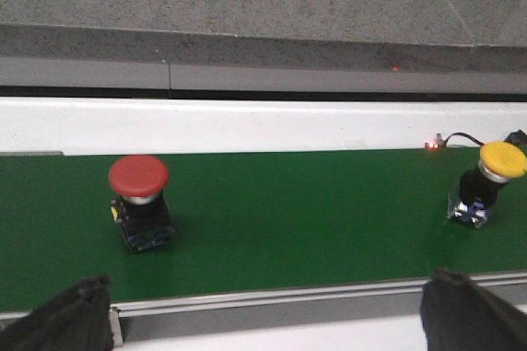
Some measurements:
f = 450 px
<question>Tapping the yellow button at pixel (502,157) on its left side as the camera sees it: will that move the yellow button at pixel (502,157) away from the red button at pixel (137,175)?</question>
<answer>yes</answer>
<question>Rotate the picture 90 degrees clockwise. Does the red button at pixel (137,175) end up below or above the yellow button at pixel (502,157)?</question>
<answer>above</answer>
